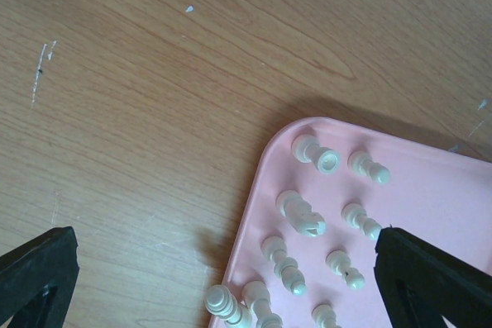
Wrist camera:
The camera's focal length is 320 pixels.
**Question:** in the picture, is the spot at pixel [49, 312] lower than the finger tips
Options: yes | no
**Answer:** yes

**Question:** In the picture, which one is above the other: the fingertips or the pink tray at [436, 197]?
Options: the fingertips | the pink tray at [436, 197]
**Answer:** the pink tray at [436, 197]

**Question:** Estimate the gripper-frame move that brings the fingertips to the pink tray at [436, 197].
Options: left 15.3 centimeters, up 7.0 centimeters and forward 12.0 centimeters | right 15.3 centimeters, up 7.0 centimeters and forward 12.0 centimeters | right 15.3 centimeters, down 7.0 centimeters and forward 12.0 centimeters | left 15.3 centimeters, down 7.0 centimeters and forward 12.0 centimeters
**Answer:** right 15.3 centimeters, down 7.0 centimeters and forward 12.0 centimeters

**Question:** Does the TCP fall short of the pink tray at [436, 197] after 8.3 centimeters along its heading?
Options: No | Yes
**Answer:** Yes

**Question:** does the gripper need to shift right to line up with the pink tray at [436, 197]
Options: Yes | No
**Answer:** Yes

